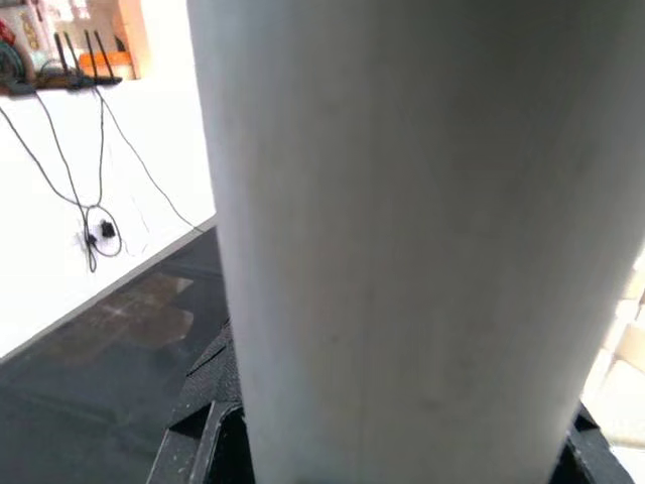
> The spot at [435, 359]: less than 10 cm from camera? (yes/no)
Yes
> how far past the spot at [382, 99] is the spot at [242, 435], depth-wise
Depth-wise, the spot at [242, 435] exceeds the spot at [382, 99] by 2.8 cm.
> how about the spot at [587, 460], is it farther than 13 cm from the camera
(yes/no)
No
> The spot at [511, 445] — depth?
The range from the camera to the spot at [511, 445] is 5.5 cm.
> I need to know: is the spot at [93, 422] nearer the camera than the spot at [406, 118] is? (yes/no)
No
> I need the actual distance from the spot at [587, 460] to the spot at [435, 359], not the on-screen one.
A straight line from the spot at [587, 460] to the spot at [435, 359] would be 3.5 cm long.
